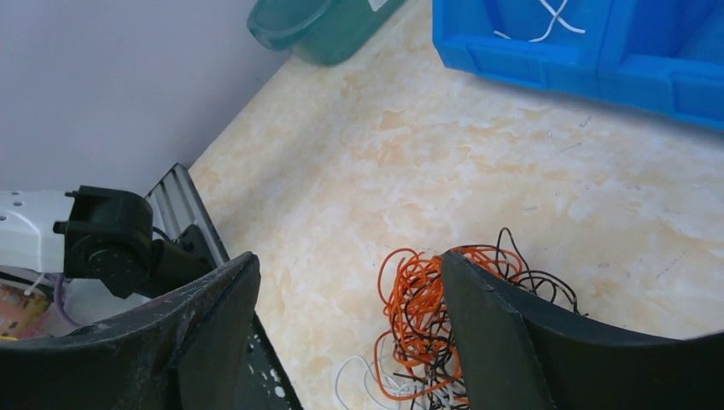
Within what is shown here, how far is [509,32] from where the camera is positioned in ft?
1.18

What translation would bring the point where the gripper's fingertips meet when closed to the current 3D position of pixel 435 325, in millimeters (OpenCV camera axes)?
(55, 61, 107)

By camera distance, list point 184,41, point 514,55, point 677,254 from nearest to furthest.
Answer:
point 677,254, point 514,55, point 184,41

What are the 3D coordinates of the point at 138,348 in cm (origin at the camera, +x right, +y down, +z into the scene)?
(-4.1, 2.5, 6.6)

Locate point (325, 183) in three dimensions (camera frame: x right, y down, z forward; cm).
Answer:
(-4.1, -2.7, 41.3)

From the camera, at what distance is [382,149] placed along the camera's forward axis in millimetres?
389

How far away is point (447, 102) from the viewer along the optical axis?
0.37 meters

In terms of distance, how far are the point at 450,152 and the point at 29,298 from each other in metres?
0.74

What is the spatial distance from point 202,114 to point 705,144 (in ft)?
2.20

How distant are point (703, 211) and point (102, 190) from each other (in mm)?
472

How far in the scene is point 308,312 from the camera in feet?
1.10

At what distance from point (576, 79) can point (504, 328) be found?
23.3 centimetres

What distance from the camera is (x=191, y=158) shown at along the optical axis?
2.228ft

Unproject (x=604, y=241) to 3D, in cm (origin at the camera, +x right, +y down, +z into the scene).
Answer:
(15.4, 2.1, 23.3)

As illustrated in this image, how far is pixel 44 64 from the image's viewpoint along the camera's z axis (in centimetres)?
51.7

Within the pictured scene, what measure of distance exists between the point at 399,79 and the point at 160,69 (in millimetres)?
408

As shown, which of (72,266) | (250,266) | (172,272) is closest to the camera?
(250,266)

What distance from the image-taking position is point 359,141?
0.42 m

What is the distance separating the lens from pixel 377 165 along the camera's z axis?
383 millimetres

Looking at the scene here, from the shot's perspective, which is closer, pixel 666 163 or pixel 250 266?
pixel 250 266

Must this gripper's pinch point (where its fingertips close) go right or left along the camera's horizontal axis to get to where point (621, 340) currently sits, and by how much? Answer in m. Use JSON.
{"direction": "right", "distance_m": 0.046}

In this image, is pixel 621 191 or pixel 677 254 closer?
pixel 677 254

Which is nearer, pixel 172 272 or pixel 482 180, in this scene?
pixel 482 180

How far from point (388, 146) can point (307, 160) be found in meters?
0.12

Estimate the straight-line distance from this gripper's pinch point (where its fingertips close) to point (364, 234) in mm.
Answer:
196

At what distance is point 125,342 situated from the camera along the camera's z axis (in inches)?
2.51

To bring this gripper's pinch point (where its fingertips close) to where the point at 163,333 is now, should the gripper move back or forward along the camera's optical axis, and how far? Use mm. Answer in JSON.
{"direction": "back", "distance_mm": 74}
